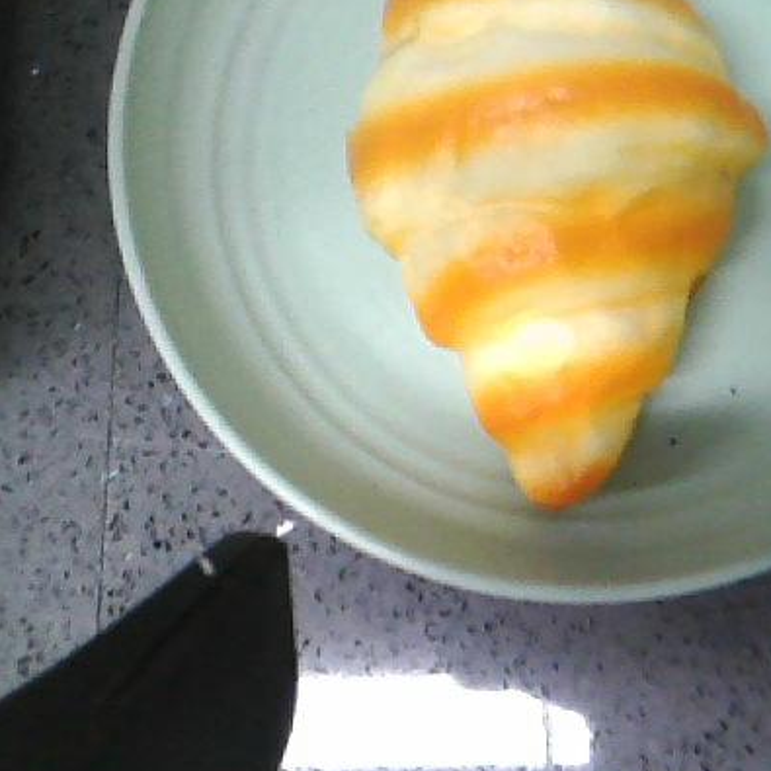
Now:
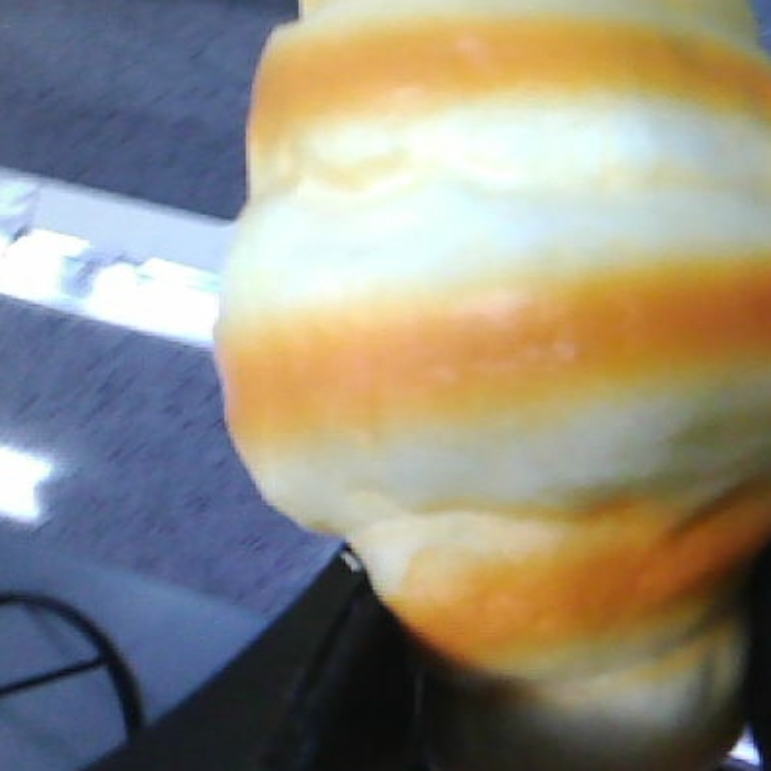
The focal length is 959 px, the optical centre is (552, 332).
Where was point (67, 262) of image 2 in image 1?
out of view
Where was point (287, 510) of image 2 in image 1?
moved
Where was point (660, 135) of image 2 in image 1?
moved
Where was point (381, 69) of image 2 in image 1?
moved
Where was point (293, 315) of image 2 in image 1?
moved
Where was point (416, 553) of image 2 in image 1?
moved
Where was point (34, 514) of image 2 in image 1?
out of view
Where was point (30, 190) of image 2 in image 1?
out of view
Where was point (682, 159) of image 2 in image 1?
moved
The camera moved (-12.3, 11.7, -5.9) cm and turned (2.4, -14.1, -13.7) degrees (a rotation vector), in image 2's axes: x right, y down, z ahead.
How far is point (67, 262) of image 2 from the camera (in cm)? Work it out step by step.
In image 1: out of view, so can't triangulate
Depth ~ 30.6 cm
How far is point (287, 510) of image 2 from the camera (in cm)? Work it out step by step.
In image 1: it moved, so can't triangulate
Depth ~ 9.5 cm
